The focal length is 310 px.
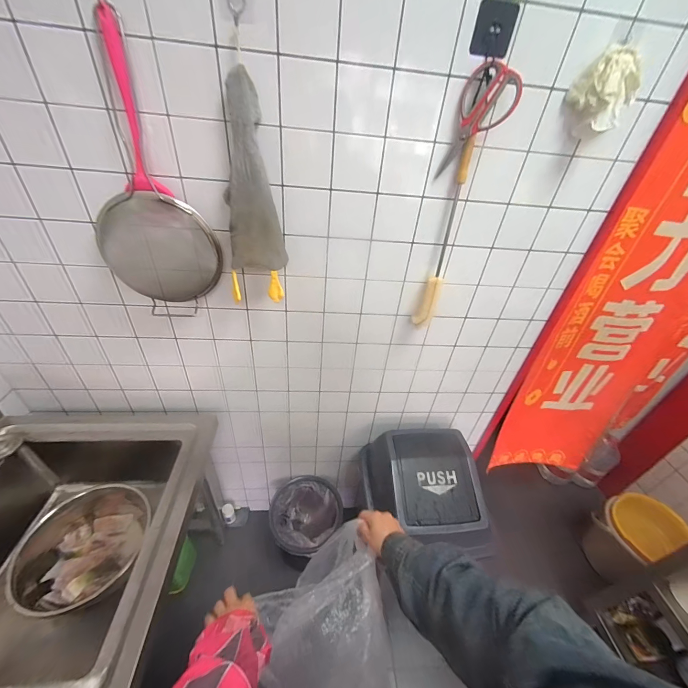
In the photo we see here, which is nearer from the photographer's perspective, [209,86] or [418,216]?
[209,86]

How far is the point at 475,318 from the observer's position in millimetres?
901

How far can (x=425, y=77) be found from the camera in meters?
0.562

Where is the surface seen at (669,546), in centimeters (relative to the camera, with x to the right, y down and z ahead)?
(149.0, 92.6, 141.1)

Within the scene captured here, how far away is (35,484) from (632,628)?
80.43 inches

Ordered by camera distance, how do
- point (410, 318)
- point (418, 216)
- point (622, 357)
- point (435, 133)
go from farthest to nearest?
point (622, 357), point (410, 318), point (418, 216), point (435, 133)

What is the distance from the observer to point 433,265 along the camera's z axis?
76.8 centimetres

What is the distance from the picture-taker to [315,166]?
0.633 meters

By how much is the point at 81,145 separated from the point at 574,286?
1.240 metres

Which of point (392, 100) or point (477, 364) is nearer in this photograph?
point (392, 100)

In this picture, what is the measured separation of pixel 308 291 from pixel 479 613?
0.681 metres

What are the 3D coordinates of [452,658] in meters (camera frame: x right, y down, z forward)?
(0.140, 0.407, 0.399)

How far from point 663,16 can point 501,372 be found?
85.1 cm

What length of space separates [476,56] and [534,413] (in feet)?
3.943

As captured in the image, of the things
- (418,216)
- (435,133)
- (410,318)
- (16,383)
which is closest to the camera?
(435,133)

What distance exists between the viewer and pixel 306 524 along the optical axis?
1361mm

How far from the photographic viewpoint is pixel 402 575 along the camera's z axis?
1.532ft

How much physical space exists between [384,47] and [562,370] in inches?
44.42

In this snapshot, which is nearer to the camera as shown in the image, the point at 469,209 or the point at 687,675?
the point at 469,209

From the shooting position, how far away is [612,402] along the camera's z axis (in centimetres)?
133.7

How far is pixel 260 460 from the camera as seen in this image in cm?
127.0

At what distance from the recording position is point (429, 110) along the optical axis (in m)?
0.590

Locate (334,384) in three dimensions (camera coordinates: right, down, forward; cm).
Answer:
(-3.2, 13.4, 101.4)
